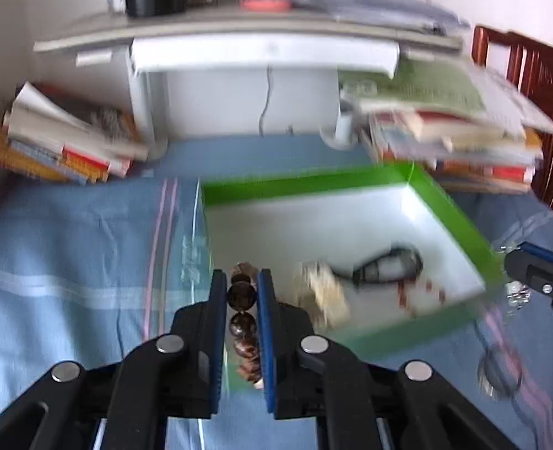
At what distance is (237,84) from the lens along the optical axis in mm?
556

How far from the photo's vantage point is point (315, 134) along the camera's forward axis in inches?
24.62

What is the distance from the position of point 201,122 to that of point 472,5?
624 millimetres

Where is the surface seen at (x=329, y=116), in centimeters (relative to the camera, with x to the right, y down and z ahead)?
(10.6, -21.0, 63.4)

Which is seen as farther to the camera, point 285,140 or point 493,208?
point 285,140

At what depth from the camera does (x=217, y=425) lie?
23.6 cm

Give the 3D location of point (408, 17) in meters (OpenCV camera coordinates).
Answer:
(0.151, -0.218, 0.299)

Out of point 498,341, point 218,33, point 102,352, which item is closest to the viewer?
point 218,33

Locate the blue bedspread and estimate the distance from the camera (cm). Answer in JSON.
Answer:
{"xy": [46, 261], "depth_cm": 33.3}

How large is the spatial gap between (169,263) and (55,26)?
0.449 metres

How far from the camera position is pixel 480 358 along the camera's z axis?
0.284 metres

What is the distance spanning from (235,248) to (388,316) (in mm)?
182

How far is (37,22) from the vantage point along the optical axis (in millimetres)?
388

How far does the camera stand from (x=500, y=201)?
462 millimetres

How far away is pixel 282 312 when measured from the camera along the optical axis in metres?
0.100

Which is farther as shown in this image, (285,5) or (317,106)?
(317,106)

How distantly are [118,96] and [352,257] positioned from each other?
46.5 cm

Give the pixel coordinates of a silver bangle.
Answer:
(498, 374)

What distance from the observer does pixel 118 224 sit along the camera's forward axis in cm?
39.6
